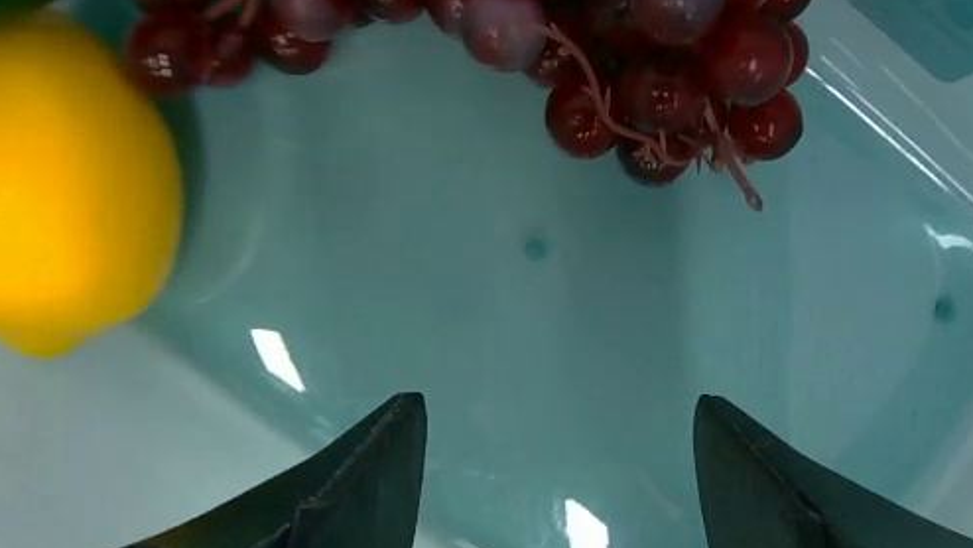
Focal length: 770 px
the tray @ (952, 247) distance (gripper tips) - 163 mm
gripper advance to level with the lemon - 52 mm
